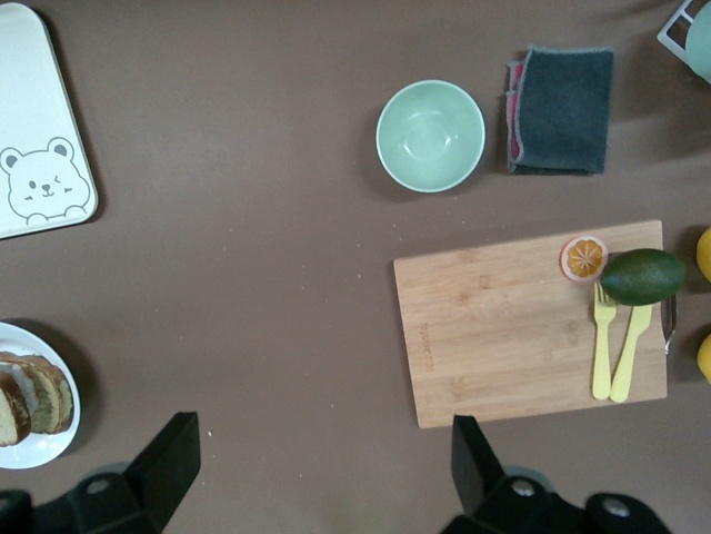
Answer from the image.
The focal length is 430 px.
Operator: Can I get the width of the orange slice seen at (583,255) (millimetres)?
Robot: 56
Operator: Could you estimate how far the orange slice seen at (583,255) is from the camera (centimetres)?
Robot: 52.3
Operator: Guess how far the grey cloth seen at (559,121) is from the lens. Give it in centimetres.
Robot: 49.2
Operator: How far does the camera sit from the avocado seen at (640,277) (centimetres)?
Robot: 47.1
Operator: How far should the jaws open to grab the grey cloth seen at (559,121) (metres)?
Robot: 0.107
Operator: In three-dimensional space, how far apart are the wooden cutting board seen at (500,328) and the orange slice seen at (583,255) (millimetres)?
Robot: 135
